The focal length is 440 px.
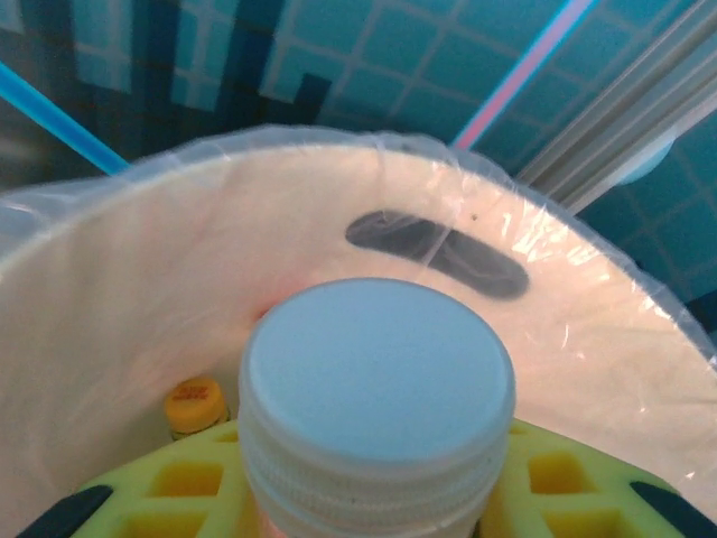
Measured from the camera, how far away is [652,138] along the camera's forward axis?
26.4cm

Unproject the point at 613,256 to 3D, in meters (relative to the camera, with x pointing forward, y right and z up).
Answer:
(0.178, 0.103, 0.007)

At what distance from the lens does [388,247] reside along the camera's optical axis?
0.632 feet

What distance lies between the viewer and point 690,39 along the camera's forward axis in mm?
234

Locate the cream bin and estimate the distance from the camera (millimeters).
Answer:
(157, 280), 134 millimeters

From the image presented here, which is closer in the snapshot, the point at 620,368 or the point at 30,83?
the point at 620,368

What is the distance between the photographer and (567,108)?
0.280m

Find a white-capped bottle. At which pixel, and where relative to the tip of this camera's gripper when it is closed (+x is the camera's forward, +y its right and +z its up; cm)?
[375, 387], offset (-3.4, 0.1, 1.9)

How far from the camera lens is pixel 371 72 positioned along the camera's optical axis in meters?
0.241

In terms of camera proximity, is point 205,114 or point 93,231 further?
point 205,114

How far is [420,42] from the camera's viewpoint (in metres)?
0.229

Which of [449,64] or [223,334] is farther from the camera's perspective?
[449,64]

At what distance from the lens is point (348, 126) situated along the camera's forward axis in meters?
0.271

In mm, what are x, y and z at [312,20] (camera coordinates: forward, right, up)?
(211, -23, 122)

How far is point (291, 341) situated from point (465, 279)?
0.156 meters

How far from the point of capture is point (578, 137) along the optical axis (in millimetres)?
287

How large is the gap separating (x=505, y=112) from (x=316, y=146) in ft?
0.621

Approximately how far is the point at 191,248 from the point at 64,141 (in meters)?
0.176

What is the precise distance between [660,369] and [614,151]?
0.155 meters
